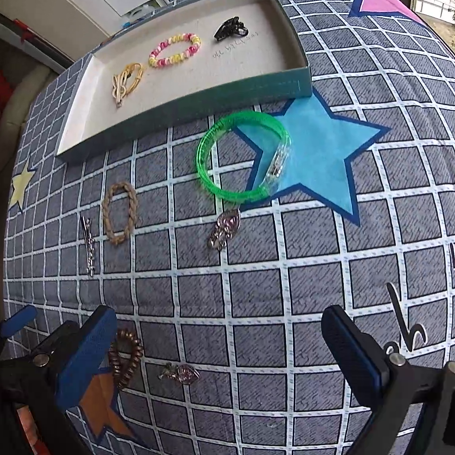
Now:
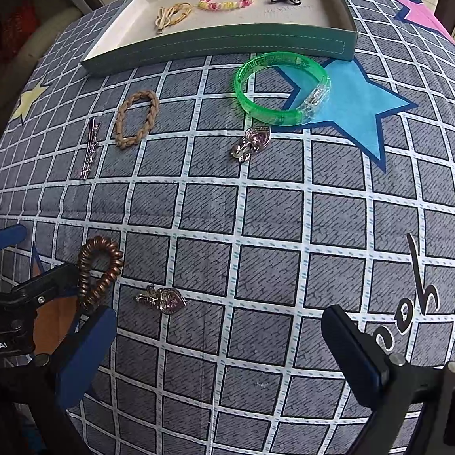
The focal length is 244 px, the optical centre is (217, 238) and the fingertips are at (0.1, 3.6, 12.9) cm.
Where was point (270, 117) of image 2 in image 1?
[236, 199]
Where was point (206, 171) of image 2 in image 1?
[191, 262]
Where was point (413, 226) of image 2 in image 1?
[392, 274]
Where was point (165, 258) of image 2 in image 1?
[175, 341]
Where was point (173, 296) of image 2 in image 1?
[188, 370]
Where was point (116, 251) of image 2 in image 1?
[134, 339]
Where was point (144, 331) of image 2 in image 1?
[172, 396]
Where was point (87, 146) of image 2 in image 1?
[85, 242]
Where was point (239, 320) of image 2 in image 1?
[243, 382]
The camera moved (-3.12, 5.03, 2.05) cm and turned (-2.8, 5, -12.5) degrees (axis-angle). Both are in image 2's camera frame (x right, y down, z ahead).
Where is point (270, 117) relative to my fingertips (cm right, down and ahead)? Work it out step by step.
Match in image 1: (236, 199)
Lens distortion: too large to triangulate
Depth ≈ 15.3 cm
Right of the camera ≈ 3.7 cm
Down from the camera ≈ -8.5 cm
Offset = (right, down, depth) − fingertips = (3.7, -8.5, 15.3) − (0.1, 3.6, 12.9) = (3.6, -12.1, 2.4) cm
If I closed now, would that point be between the fingertips? no
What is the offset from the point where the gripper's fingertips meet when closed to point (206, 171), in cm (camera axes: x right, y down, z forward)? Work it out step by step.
Match in image 1: (191, 262)
Lens distortion: small
With the camera's turn undone = (191, 262) rotated by (2.8, -5, 12.5) degrees = (166, 242)
Disparity in y = 242 − 171 = 71 px
Pixels from centre = 242 − 238 = 4 px
Depth = (focal length × move down − pixels from centre × move ahead) / disparity = (244 × 5.03 − 4 × 2.05) / 71 = (1227.32 − 8.2) / 71 = 1219.12 / 71 = 17.2 cm
Right of the camera ≈ -0.8 cm
Down from the camera ≈ -4.9 cm
Offset = (right, down, depth) − fingertips = (-0.8, -4.9, 17.2) − (0.1, 3.6, 12.9) = (-0.9, -8.5, 4.3) cm
If I closed now, would that point be between the fingertips? no
